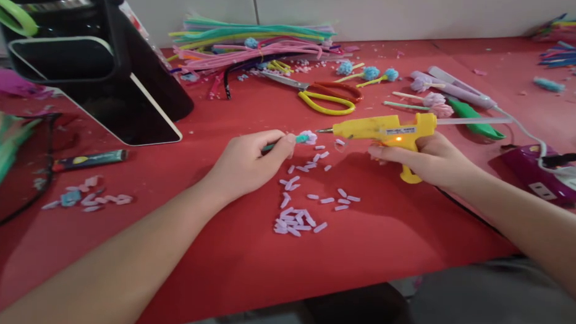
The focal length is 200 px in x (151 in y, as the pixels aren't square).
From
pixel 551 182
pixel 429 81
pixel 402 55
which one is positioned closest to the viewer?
pixel 551 182

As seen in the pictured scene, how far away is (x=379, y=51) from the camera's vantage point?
44.5cm

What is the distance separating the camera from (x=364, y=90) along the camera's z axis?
1.200 ft

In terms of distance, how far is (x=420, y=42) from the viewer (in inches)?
18.30

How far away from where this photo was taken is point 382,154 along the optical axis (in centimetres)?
21.0

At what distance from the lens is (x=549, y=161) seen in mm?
231

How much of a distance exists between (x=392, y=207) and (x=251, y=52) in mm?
413

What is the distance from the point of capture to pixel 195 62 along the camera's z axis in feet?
1.160

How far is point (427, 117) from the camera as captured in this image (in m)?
0.182

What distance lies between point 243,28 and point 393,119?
1.295 ft

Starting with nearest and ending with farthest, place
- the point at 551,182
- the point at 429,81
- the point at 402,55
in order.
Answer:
the point at 551,182, the point at 429,81, the point at 402,55

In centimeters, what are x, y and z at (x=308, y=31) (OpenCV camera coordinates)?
(4.4, -35.6, 39.3)

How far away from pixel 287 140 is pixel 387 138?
4.40 inches

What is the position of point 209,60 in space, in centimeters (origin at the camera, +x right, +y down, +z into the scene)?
(-13.7, -23.6, 35.4)

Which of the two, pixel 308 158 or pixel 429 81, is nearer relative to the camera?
pixel 308 158

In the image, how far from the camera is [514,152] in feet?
0.890

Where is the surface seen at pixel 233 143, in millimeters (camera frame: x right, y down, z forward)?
(-56, -26, 217)

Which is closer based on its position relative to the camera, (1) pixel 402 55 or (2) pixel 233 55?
(2) pixel 233 55

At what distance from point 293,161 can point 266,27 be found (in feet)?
1.194

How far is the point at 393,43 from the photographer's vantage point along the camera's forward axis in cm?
46.7

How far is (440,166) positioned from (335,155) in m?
0.127

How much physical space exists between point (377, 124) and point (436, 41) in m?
0.531
